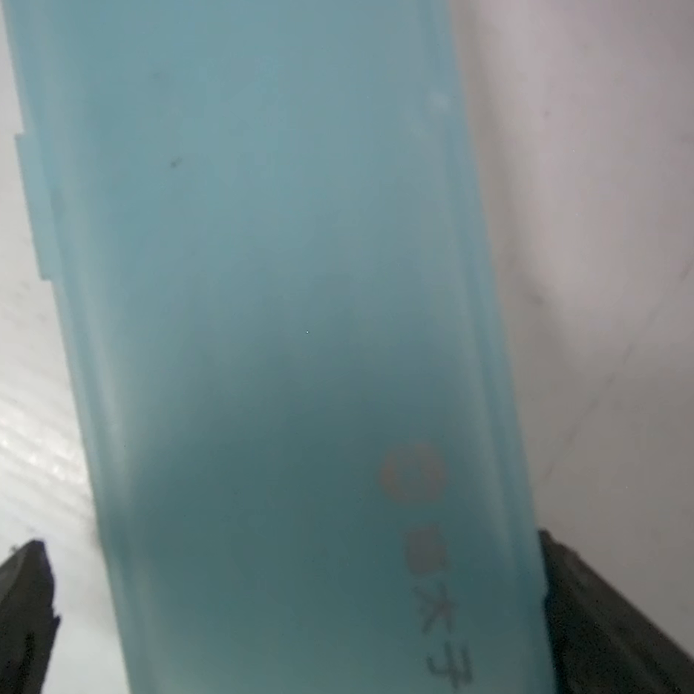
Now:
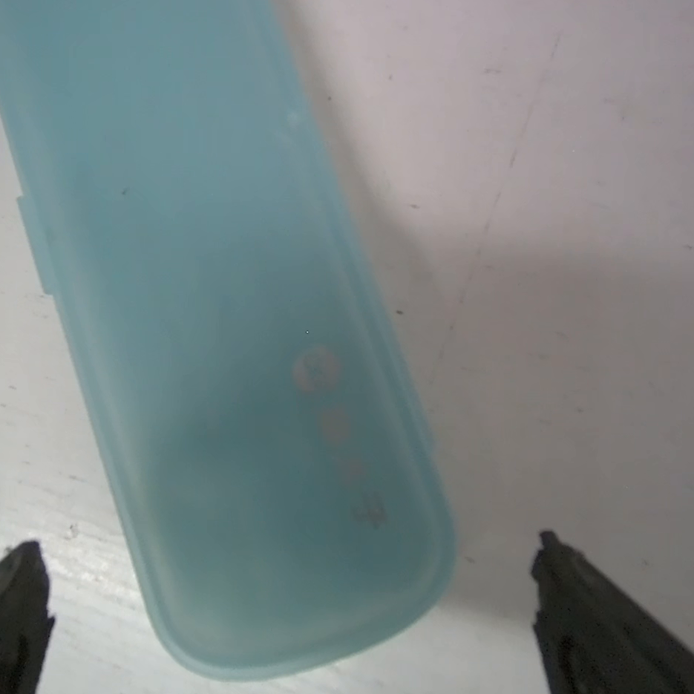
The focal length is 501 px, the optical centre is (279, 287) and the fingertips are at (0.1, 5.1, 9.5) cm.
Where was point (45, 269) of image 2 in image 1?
[45, 243]
